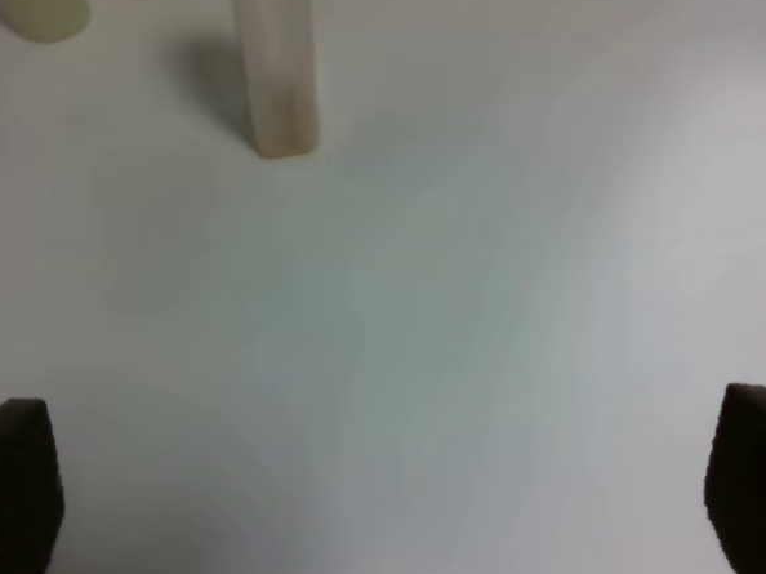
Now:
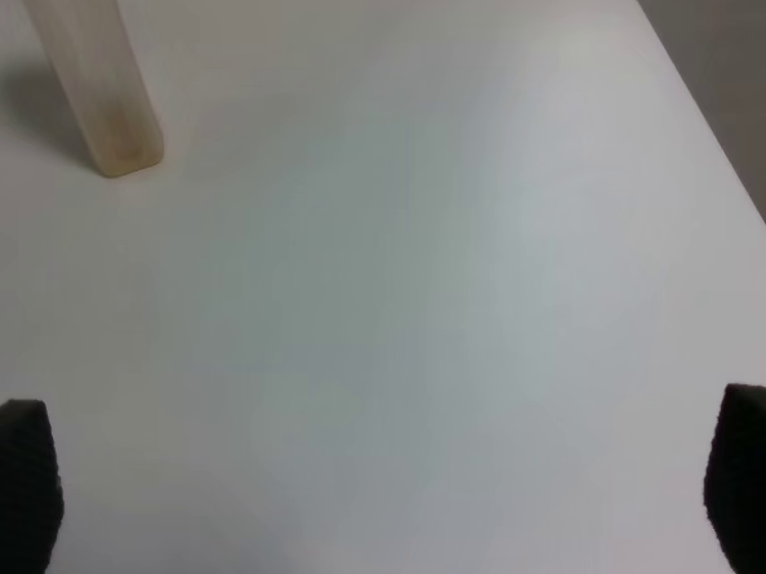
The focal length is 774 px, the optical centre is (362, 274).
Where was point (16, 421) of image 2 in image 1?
on the gripper
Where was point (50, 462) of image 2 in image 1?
on the gripper
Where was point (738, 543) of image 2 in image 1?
on the gripper
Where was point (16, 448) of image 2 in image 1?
on the gripper
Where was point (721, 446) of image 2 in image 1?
on the gripper
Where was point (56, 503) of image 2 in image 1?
on the gripper
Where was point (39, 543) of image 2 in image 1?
on the gripper
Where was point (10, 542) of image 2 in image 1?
on the gripper
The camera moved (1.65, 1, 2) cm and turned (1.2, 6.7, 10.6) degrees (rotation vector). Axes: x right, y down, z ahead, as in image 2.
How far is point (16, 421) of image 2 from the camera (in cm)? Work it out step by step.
In image 1: it moves with the camera, so can't triangulate
Estimated depth ≈ 10.7 cm
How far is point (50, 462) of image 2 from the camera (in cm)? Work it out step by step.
In image 1: it moves with the camera, so can't triangulate
Estimated depth ≈ 11.7 cm
